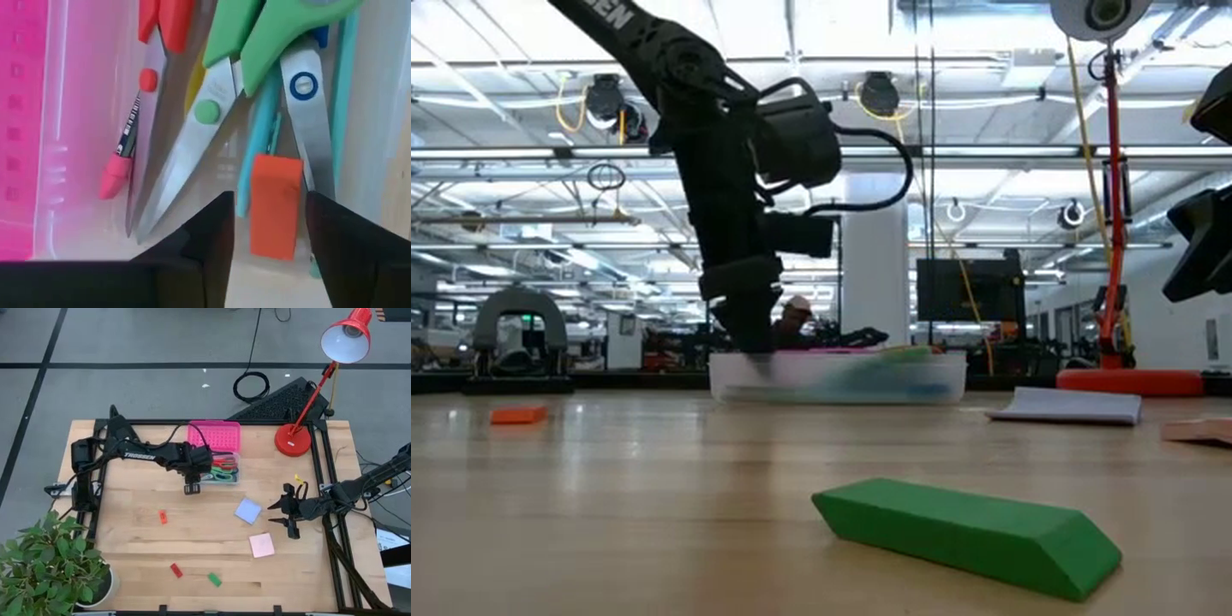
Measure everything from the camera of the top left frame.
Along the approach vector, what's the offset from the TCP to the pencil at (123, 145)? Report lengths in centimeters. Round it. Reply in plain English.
The forward distance from the fingertips along the approach axis to the pencil at (123, 145) is 3 centimeters.
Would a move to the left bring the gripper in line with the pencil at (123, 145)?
yes
